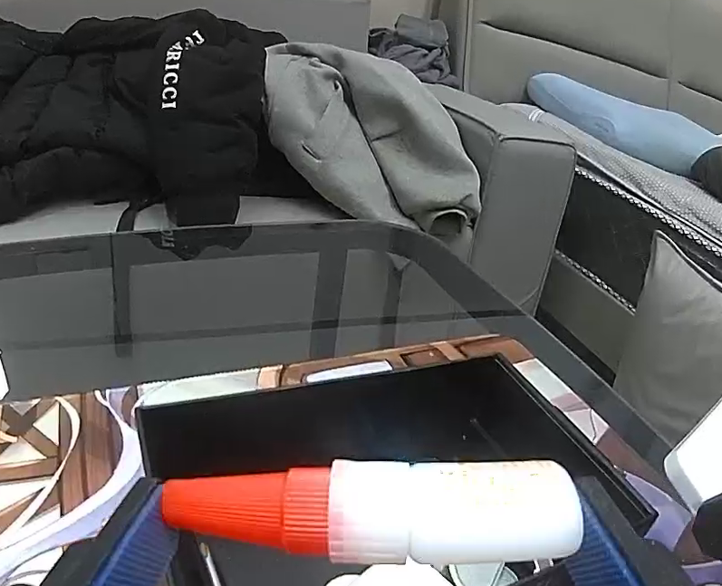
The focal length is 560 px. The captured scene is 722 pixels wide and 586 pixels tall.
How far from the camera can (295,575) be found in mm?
222

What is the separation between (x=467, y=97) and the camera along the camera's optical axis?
46.12 inches

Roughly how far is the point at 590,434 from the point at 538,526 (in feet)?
0.904

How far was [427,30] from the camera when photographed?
131.0 centimetres

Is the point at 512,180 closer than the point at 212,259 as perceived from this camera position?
No

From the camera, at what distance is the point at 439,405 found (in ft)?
0.893

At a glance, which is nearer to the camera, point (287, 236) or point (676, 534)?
point (676, 534)

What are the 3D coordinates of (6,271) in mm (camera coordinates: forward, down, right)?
(440, -26, -327)

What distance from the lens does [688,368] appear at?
0.680 m

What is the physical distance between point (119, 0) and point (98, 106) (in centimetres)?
56.4

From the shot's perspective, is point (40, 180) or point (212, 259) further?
point (40, 180)

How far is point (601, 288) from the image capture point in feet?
3.441

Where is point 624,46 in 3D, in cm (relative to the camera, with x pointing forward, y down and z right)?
(156.0, -82.7, 85.9)

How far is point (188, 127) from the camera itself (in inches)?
29.33

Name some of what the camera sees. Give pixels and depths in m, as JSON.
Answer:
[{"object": "black jacket", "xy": [83, 112], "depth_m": 0.755}, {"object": "bottle", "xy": [373, 513], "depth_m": 0.097}]

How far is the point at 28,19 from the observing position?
1034mm

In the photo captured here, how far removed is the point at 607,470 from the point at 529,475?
0.126m

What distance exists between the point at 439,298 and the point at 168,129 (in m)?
0.489
